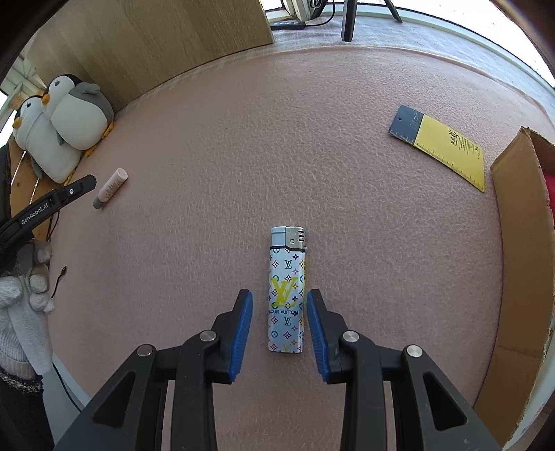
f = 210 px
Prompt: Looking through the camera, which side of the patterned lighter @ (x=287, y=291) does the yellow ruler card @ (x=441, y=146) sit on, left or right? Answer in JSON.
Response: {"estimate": "right"}

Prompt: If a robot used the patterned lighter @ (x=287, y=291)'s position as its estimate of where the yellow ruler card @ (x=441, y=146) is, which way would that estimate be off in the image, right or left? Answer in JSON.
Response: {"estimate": "left"}

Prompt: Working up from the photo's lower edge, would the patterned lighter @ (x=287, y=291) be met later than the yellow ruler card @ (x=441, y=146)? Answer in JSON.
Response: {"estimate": "no"}

